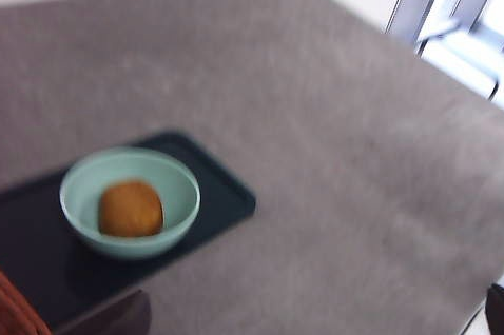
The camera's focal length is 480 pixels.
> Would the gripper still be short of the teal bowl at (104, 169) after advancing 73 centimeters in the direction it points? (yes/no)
no
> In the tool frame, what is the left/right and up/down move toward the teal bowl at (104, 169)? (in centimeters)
left by 21.6 centimeters, down by 8.1 centimeters
